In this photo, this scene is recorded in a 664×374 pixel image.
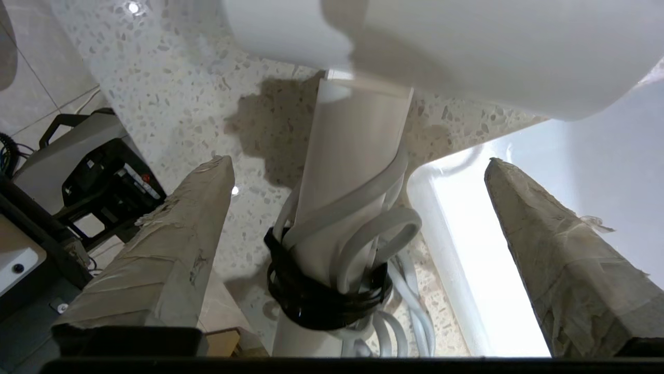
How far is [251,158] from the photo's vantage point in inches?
7.74

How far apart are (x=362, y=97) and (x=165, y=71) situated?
0.125 m

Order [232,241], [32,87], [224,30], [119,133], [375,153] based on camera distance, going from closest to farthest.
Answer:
[375,153] < [224,30] < [232,241] < [119,133] < [32,87]

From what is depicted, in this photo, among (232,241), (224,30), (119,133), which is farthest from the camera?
(119,133)

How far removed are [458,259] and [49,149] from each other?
1109mm

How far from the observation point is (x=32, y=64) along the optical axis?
1.106 m

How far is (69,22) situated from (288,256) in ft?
0.573

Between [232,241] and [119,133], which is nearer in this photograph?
[232,241]

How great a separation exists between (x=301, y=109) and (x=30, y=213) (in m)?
0.480

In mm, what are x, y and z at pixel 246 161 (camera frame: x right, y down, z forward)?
(-50, -16, 197)

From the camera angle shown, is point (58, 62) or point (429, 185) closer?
point (429, 185)

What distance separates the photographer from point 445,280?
204 millimetres

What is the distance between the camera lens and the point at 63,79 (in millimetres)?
1109

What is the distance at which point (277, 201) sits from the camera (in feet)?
0.669

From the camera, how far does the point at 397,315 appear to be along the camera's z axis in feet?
0.642

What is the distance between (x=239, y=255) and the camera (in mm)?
220

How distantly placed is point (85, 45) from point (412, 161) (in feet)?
0.621

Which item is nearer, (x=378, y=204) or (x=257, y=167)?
(x=378, y=204)

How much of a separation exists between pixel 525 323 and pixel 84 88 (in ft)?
4.476

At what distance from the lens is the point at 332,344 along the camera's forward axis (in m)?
0.157

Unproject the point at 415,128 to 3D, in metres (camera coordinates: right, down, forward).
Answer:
(0.042, -0.031, 0.171)

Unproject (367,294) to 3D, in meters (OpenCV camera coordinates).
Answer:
(0.015, 0.046, 0.148)

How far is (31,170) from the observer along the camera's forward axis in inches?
35.09
